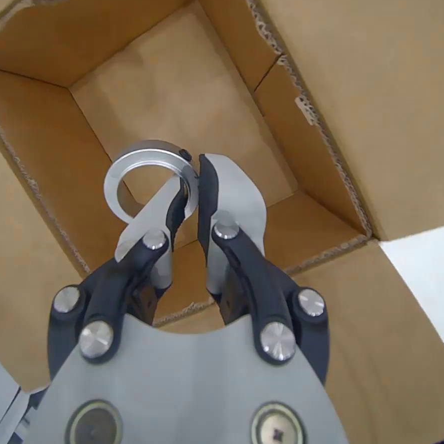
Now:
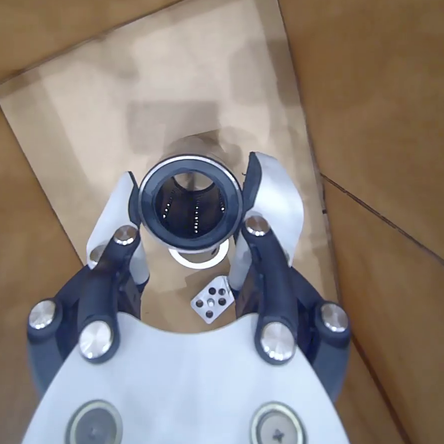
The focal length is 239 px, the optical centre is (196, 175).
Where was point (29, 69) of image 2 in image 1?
[88, 73]
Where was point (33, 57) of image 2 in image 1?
[92, 65]
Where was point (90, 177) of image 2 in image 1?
[127, 126]
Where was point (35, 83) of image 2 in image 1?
[92, 81]
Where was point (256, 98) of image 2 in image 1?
[207, 60]
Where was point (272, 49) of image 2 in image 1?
[208, 33]
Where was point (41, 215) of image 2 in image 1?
[103, 153]
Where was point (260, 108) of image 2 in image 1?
[210, 64]
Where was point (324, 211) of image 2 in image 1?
[265, 115]
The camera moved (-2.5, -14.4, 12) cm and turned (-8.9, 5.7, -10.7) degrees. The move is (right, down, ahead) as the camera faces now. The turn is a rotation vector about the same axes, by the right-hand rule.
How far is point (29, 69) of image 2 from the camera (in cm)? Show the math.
Match in image 1: (88, 73)
Lens distortion: small
With the camera's turn undone = (88, 73) rotated by (8.9, -5.7, 10.7) degrees = (74, -5)
Parallax in y = -5 - 69 = -74 px
Pixels from centre = -5 - 175 = -180 px
Depth = (focal length · move down - pixels from centre · move ahead) / parallax = (239 · (-14.4) - (-180) · 12) / (-74) = (-3441.6 - (-2160)) / (-74) = -1281.6 / (-74) = 17.3 cm
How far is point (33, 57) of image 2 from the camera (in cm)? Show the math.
Match in image 1: (92, 65)
Lens distortion: too large to triangulate
Depth by eye ≈ 16.0 cm
